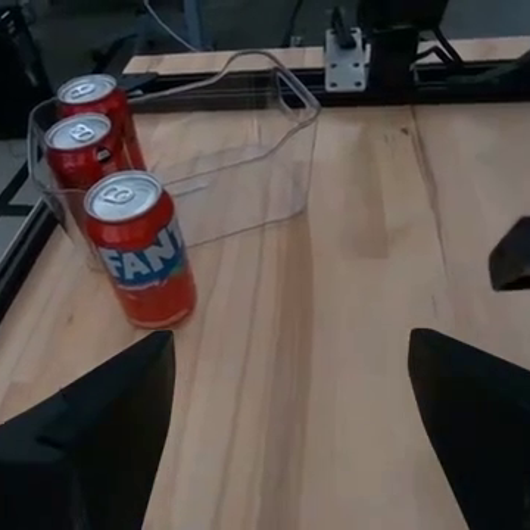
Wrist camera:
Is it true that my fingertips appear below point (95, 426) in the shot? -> No.
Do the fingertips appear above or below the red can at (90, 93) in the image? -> Below.
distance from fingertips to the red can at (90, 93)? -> Approximately 39.6 cm.
